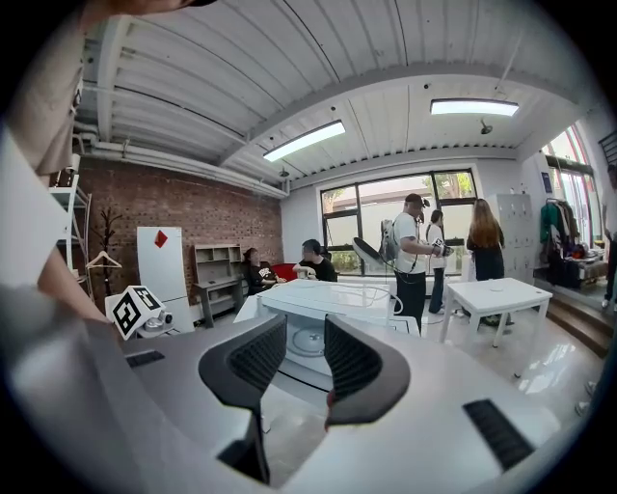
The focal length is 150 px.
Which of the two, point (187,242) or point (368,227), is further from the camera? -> Point (368,227).
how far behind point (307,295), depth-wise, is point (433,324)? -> 1.17 meters.
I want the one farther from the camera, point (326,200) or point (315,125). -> Point (326,200).
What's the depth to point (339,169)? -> 3.08 meters.
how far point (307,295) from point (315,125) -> 2.34 meters.
